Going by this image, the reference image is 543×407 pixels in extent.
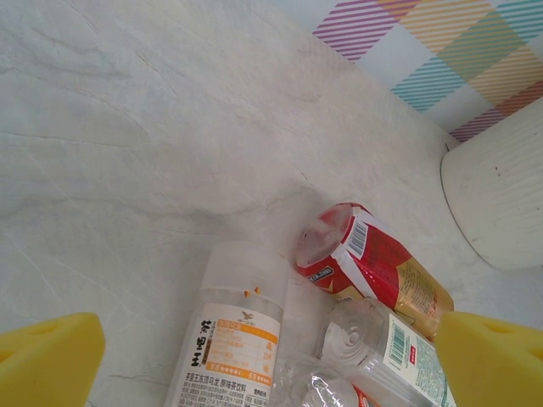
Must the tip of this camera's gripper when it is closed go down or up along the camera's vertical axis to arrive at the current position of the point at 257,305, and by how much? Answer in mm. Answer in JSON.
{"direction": "down", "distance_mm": 23}

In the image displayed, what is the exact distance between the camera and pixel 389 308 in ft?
0.88

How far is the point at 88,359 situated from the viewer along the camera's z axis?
0.284 ft

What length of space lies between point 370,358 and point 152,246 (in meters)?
0.17

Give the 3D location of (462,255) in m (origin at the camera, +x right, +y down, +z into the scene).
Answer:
(0.282, 0.074, 0.475)

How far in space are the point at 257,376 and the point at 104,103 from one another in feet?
0.72

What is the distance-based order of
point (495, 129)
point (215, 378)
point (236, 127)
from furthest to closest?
point (495, 129) → point (236, 127) → point (215, 378)

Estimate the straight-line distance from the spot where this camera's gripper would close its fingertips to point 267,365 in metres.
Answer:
0.11

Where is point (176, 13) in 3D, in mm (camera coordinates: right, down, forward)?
(-92, -195, 335)

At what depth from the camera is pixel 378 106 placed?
19.99 inches

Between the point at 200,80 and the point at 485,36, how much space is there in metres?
0.43

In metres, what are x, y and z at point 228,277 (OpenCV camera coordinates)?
(-0.023, 0.044, 0.201)

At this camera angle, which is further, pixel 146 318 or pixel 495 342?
pixel 146 318

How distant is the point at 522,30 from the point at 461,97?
12.1cm

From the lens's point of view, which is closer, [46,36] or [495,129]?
[46,36]

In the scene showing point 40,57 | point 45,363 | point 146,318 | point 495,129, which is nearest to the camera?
point 45,363

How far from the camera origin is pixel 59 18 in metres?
0.26

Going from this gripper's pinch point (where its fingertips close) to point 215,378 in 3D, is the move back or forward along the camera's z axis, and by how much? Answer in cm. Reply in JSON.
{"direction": "forward", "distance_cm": 7.6}

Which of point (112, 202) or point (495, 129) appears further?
point (495, 129)

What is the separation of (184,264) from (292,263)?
9.9 centimetres

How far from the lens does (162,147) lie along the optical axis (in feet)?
0.87

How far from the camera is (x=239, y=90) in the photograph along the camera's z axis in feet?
1.12

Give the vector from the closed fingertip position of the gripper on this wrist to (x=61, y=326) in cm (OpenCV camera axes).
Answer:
(-5.0, -0.6, -1.3)

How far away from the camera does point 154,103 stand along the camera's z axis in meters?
0.28

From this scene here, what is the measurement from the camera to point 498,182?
1.477ft

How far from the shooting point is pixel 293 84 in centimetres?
40.2

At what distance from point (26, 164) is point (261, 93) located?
23.3 centimetres
